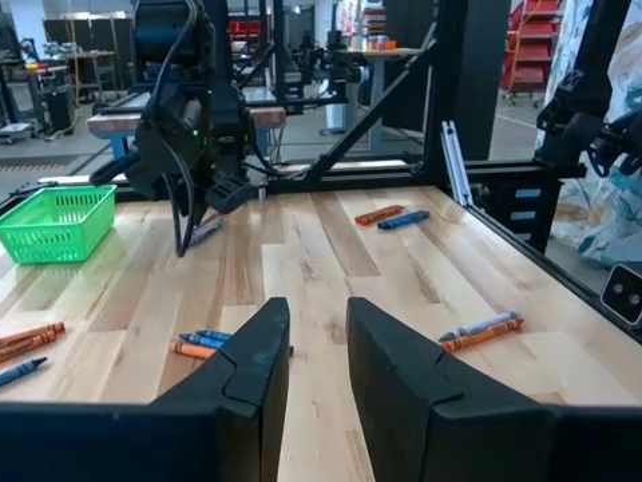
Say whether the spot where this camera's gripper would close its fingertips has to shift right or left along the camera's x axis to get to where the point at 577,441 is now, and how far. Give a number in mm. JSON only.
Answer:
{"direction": "right", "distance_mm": 21}

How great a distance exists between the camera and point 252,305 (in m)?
0.436

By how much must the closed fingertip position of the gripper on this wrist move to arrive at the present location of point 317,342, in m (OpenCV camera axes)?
(-0.004, 0.070, 0.276)

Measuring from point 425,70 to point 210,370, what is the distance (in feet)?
2.438

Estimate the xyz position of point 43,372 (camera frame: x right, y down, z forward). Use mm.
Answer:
(-230, 110, 338)

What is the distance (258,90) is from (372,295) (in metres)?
1.678

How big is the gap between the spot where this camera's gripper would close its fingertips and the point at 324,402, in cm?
23.3

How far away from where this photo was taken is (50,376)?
0.335m

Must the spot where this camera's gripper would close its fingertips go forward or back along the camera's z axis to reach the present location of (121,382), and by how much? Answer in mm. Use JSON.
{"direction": "forward", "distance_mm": 223}

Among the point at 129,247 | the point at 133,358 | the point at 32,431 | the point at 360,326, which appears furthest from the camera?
the point at 129,247

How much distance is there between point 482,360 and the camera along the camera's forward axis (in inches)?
14.43

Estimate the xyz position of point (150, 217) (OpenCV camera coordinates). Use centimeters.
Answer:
(-26.7, -3.7, 65.8)

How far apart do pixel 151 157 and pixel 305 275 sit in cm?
20.9

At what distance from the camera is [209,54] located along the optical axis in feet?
1.416

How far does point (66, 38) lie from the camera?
4.299 meters

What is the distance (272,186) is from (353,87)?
1.168 m

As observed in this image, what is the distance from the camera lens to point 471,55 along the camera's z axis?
2536 mm

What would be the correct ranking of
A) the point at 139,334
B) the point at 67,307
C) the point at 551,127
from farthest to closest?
the point at 551,127, the point at 67,307, the point at 139,334

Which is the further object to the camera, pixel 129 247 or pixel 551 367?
pixel 129 247

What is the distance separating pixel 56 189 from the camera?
2.002 ft

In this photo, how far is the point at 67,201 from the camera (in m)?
0.619

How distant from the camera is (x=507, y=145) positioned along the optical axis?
3843mm

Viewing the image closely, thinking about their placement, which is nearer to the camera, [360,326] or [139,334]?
[360,326]

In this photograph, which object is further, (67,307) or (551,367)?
(67,307)

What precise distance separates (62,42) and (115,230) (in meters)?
4.863

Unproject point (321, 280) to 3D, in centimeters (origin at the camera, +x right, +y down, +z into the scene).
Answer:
(0.0, 4.4, 48.7)

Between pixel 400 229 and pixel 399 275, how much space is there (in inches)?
5.17
